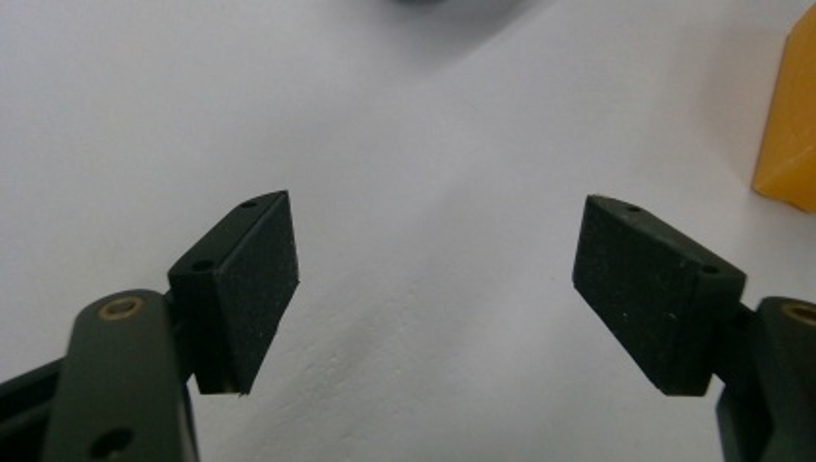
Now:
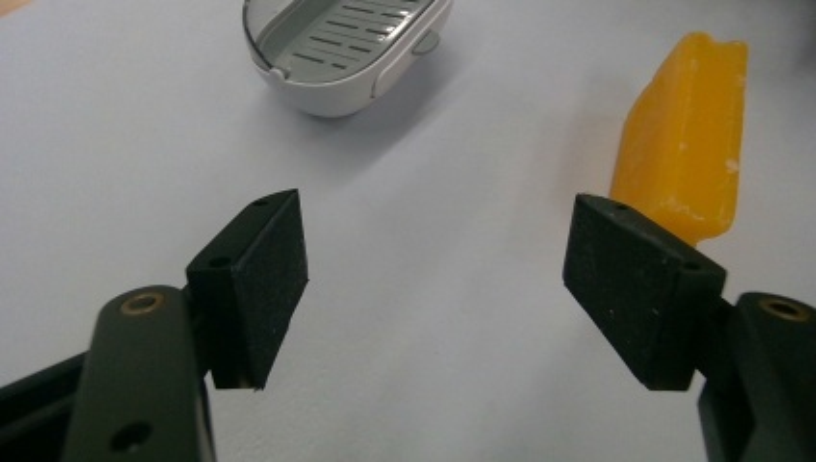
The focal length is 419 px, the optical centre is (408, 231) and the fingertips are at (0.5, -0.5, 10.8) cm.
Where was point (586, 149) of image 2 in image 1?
[736, 64]
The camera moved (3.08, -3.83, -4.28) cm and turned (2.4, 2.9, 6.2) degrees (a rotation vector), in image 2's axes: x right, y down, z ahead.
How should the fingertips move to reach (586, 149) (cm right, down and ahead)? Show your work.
Match in image 1: (736, 64)
Lens distortion: small
Without the rotation = (736, 64) rotated by (-2.4, -2.9, -6.2) degrees = (680, 58)
Shift in x = 680 - 586 = 94 px
Pixels from centre = 680 - 408 = 272 px
Depth = (focal length * move right - pixels from centre * move ahead) / shift = (419 * 3.08 - 272 * (-4.28)) / 94 = (1290.52 - (-1164.16)) / 94 = 2454.68 / 94 = 26.1 cm
Right of the camera = (x - centre x) * depth / focal length = (586 - 408) * 26.1 / 419 = 11.1 cm
Down from the camera = (y - centre y) * depth / focal length = (149 - 231) * 26.1 / 419 = -5.1 cm
From the fingertips = (right, down, depth) - fingertips = (11.1, -5.1, 26.1) - (0.5, -0.5, 10.8) = (10.6, -4.6, 15.3) cm
Would the fingertips close on that exact spot? no
